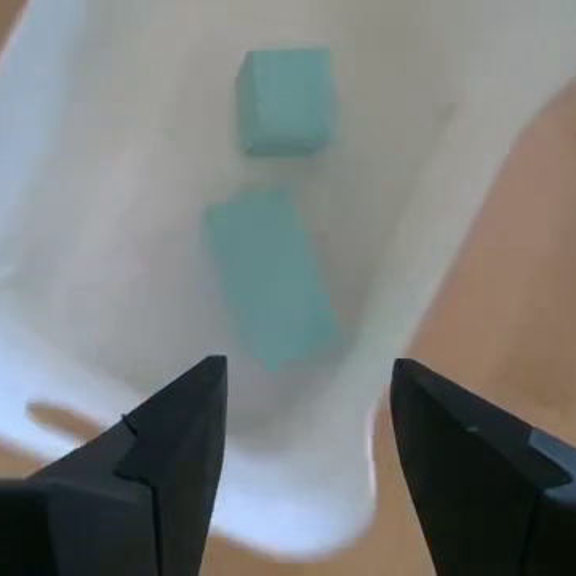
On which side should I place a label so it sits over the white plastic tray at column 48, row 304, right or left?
left
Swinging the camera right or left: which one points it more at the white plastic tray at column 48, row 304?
left
